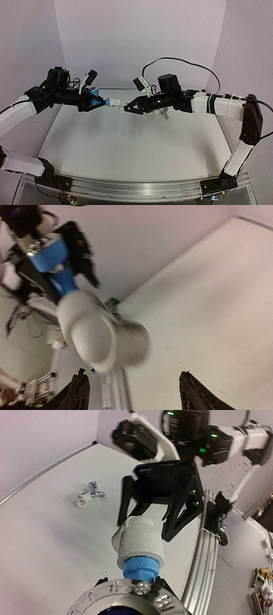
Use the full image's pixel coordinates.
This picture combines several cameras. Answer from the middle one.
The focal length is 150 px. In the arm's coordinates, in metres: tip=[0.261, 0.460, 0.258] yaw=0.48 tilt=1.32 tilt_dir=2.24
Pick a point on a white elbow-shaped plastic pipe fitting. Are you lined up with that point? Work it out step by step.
White elbow-shaped plastic pipe fitting: pixel (102, 337)
Going straight down, the gripper lands at: (136, 381)
Offset right in the picture ≈ 0.005 m (measured parallel to the ground, though from here the point appears left of the landing spot)
Offset up in the picture ≈ 0.014 m
Picture right, in the arm's axes = (cos(yaw), sin(yaw)) = (cos(0.48), sin(0.48)) = (0.887, 0.462)
Picture up, in the arm's axes = (-sin(yaw), cos(yaw)) = (-0.462, 0.887)
Move = offset right × picture right + offset up × picture up = 0.005 × (0.887, 0.462) + 0.014 × (-0.462, 0.887) = (-0.002, 0.015) m
New position = tip + move = (0.261, 0.460) + (-0.002, 0.015) = (0.259, 0.475) m
Length of the move = √((-0.002)² + 0.015²) = 0.015 m
Lined up (within 0.02 m)? 0.015 < 0.02, so yes
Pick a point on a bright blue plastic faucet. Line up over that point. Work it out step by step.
Bright blue plastic faucet: pixel (53, 260)
Going straight down, the gripper lands at: (136, 381)
Offset right in the picture ≈ -0.031 m
Offset up in the picture ≈ 0.087 m
Picture right, in the arm's axes = (cos(yaw), sin(yaw)) = (cos(0.48), sin(0.48)) = (0.887, 0.462)
Picture up, in the arm's axes = (-sin(yaw), cos(yaw)) = (-0.462, 0.887)
Move = offset right × picture right + offset up × picture up = -0.031 × (0.887, 0.462) + 0.087 × (-0.462, 0.887) = (-0.068, 0.063) m
New position = tip + move = (0.261, 0.460) + (-0.068, 0.063) = (0.193, 0.523) m
Length of the move = √((-0.068)² + 0.063²) = 0.093 m
Lined up before moving (within 0.02 m)? 0.093 ≥ 0.02, so no
